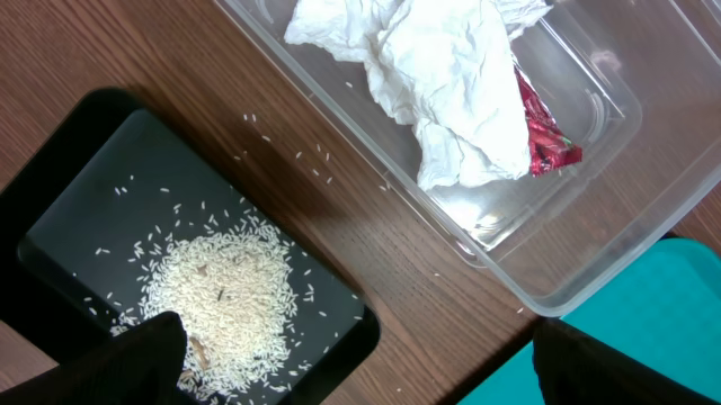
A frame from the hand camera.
[request] Report the distance the teal tray at <651, 314> lies ahead of the fingertips along the gripper's heading. A rough figure will do. Don't use digits.
[reply] Seven inches
[request] Does reaching the teal tray at <651, 314> mean moving the hand left or right?
[reply] Right
